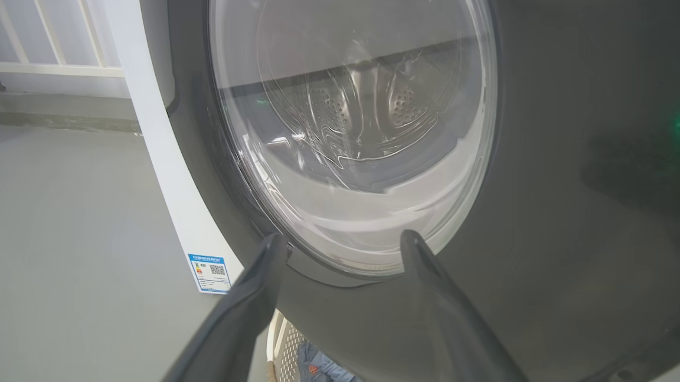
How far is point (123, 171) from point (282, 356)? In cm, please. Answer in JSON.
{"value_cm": 86.5}
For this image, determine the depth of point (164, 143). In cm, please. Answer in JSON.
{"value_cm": 40.5}
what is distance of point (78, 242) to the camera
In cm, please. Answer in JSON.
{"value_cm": 69.4}
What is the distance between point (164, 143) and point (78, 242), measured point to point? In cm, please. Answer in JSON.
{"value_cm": 51.1}
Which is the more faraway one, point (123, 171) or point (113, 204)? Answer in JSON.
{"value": "point (123, 171)"}
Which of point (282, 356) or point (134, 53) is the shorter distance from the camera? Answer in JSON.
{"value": "point (134, 53)"}
